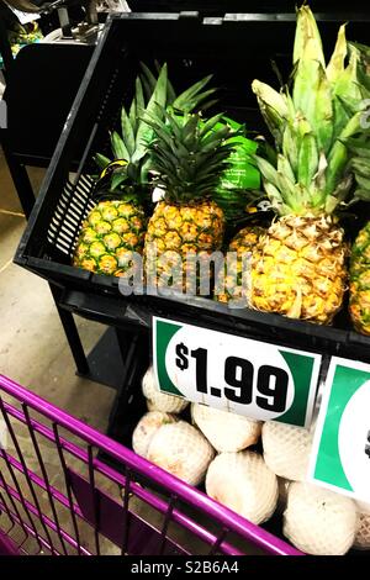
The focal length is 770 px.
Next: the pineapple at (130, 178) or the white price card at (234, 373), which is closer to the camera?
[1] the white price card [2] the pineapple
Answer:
1
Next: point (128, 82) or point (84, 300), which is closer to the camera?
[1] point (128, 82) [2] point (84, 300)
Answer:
2
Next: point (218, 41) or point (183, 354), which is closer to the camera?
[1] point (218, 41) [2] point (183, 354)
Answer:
2
